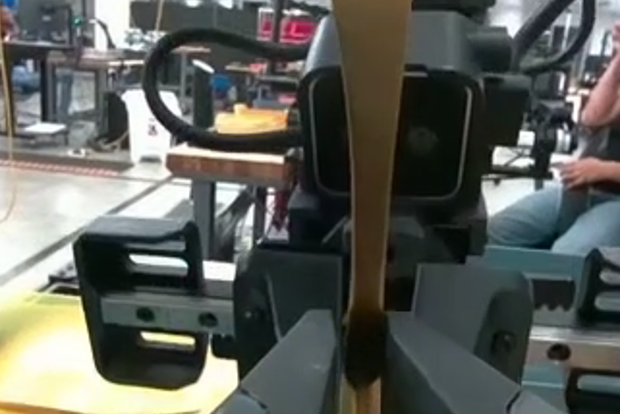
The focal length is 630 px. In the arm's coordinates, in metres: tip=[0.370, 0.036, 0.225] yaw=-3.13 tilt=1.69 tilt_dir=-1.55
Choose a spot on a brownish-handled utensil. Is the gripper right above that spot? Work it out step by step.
Brownish-handled utensil: pixel (373, 72)
Going straight down, the gripper lands at: (365, 340)
Offset right in the picture ≈ -0.004 m
Offset up in the picture ≈ -0.010 m (measured parallel to the ground, though from here the point appears above the landing spot)
Picture right, in the arm's axes = (cos(yaw), sin(yaw)) = (cos(-3.13), sin(-3.13)) = (-1.000, -0.012)
Picture up, in the arm's axes = (-sin(yaw), cos(yaw)) = (0.012, -1.000)
Move = offset right × picture right + offset up × picture up = -0.004 × (-1.000, -0.012) + (-0.010) × (0.012, -1.000) = (0.004, 0.010) m
Target = tip + move = (0.370, 0.036) + (0.004, 0.010) = (0.374, 0.046) m
Length of the move = √(0.004² + 0.010²) = 0.011 m
Lined up (within 0.02 m)? 0.011 < 0.02, so yes
